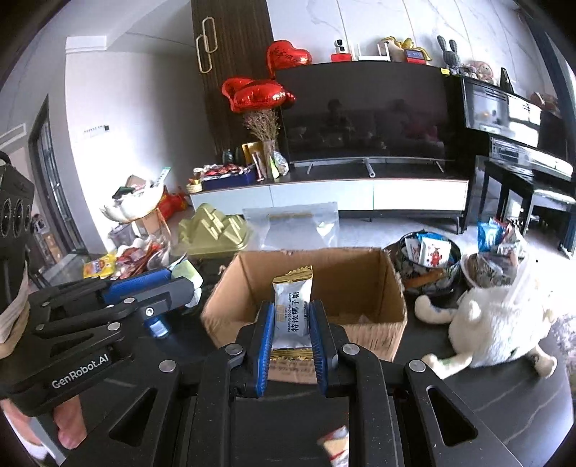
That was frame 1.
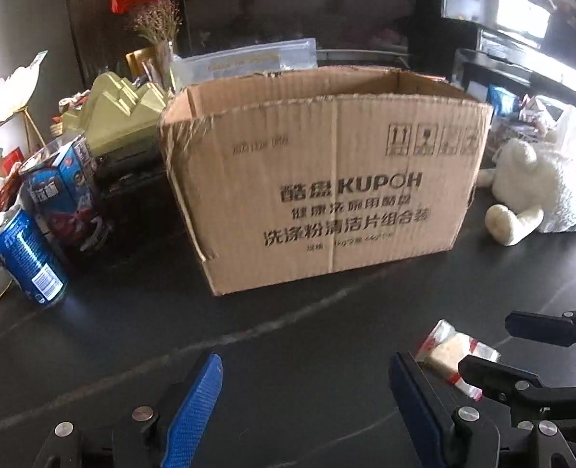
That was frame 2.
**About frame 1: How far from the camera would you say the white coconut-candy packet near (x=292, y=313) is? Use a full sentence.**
Seen from the camera, the white coconut-candy packet near (x=292, y=313) lies at a depth of 0.123 m.

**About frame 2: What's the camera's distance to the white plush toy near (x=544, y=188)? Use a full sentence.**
The range from the camera to the white plush toy near (x=544, y=188) is 0.254 m.

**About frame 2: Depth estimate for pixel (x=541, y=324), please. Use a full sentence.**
Measured from the camera, pixel (x=541, y=324) is 0.128 m away.

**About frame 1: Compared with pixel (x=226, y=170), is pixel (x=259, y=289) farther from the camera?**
No.

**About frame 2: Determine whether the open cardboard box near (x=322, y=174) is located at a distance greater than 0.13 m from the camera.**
Yes.

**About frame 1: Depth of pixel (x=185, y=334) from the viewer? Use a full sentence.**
Pixel (x=185, y=334) sits 0.406 m from the camera.

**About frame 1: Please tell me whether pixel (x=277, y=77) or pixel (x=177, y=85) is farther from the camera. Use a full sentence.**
Between pixel (x=277, y=77) and pixel (x=177, y=85), the one lying at greater depth is pixel (x=177, y=85).

